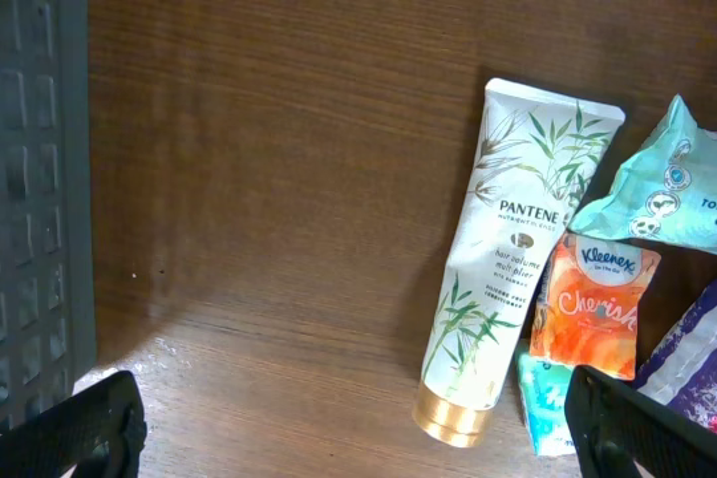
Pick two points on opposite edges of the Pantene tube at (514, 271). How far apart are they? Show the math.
Real size ≈ 21.3 cm
Edges: (473, 445), (557, 94)
Apparent size = √((557 - 473)² + (445 - 94)²) = 361 px
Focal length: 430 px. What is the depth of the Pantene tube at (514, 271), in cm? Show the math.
Depth = focal length · real size / apparent size = 430 · 21.3 / 361 = 25.4 cm
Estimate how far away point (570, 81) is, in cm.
24.6
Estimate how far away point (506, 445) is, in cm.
30.8
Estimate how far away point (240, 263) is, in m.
0.30
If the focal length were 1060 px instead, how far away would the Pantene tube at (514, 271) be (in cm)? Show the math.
Depth = focal length · real size / apparent size = 1060 · 21.3 / 361 = 62.5 cm
